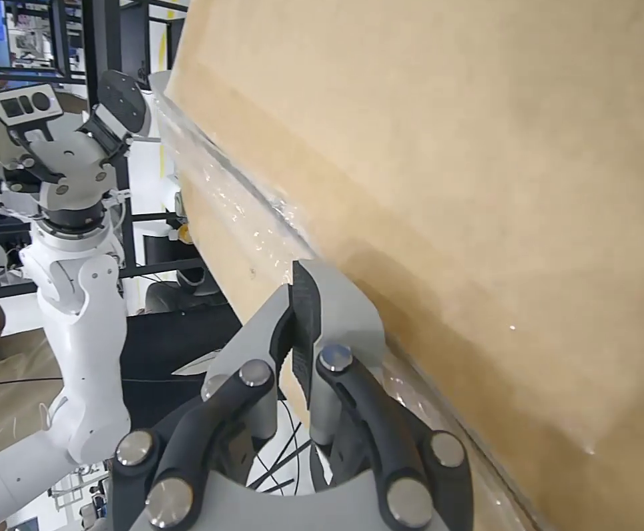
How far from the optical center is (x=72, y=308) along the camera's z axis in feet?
1.230

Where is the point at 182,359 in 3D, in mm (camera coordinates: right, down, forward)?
(-364, 249, 808)

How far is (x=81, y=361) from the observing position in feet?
1.355

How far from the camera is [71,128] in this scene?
0.283 meters

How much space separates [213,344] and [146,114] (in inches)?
26.95

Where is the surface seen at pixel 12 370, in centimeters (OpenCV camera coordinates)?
(-74.2, 25.4, 69.8)

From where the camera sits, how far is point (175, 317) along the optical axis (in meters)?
0.807

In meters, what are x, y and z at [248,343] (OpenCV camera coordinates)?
(-0.023, 0.025, 0.097)

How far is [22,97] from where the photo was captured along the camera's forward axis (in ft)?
0.926

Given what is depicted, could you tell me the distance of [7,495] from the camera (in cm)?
36.1

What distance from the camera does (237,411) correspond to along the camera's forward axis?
0.245 feet

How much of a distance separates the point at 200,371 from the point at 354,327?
0.861 meters

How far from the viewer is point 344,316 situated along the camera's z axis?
97 mm

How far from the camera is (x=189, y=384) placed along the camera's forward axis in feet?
2.666
